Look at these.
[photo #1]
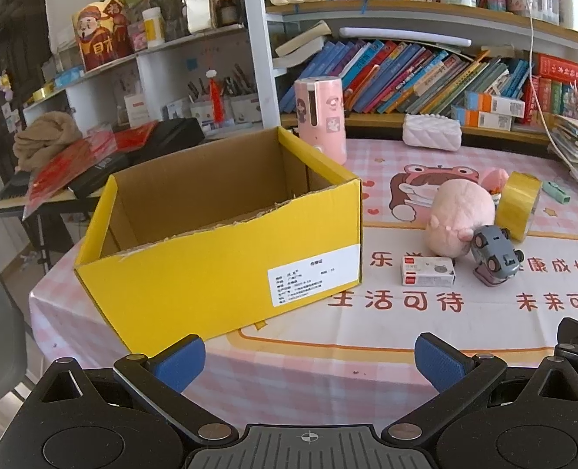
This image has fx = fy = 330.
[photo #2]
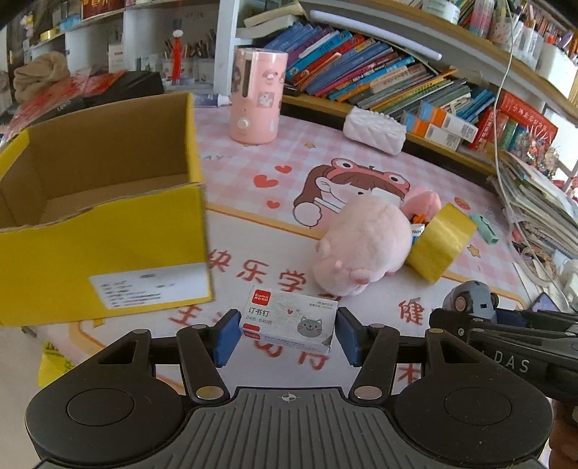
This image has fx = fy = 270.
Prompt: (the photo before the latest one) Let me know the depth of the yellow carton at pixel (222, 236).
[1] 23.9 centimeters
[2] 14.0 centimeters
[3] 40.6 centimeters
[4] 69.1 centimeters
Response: 1

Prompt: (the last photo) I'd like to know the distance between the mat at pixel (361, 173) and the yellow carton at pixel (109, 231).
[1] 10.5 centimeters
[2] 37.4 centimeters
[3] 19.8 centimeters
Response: 2

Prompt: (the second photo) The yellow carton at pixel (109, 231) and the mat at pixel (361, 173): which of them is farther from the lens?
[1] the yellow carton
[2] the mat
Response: 2

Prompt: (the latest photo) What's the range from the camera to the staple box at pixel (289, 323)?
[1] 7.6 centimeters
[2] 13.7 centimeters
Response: 2

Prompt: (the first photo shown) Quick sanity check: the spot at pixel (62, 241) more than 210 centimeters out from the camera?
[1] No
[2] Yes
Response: 1

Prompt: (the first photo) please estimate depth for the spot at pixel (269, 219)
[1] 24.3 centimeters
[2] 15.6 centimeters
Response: 1

